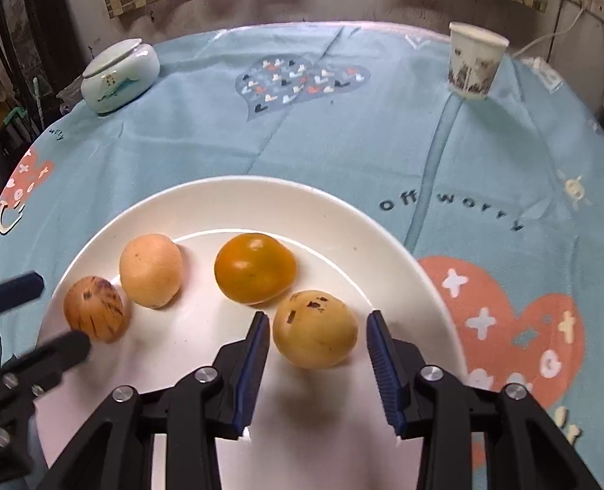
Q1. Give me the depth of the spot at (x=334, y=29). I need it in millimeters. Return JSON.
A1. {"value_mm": 385}

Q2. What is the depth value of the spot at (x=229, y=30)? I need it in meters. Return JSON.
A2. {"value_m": 0.450}

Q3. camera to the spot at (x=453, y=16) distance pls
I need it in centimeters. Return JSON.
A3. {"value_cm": 60.2}

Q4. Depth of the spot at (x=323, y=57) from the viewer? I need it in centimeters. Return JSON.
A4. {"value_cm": 33.0}

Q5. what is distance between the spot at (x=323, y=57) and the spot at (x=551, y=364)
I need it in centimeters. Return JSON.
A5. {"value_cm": 41.0}

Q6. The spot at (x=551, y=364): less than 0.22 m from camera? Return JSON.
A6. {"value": true}

